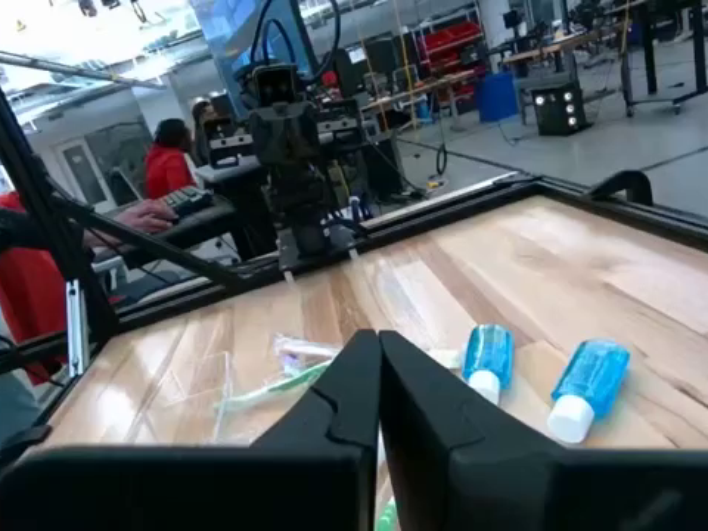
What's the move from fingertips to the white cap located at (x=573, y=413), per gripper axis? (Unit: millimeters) 140 millimeters right, 135 millimeters down, 153 millimeters forward
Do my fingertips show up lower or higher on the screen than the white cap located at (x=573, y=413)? higher
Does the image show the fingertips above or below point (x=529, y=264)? below
